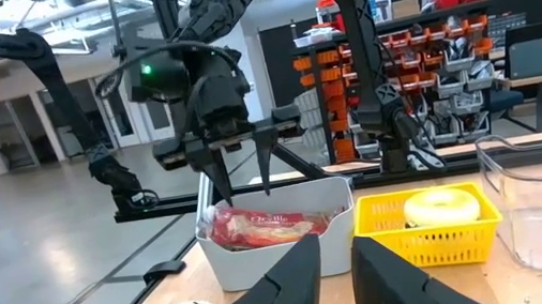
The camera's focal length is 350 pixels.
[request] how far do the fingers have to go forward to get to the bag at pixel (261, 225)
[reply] 310 mm
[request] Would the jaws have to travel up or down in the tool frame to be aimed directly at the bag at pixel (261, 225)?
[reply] Down
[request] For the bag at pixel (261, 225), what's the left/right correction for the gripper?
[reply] Left: 62 mm
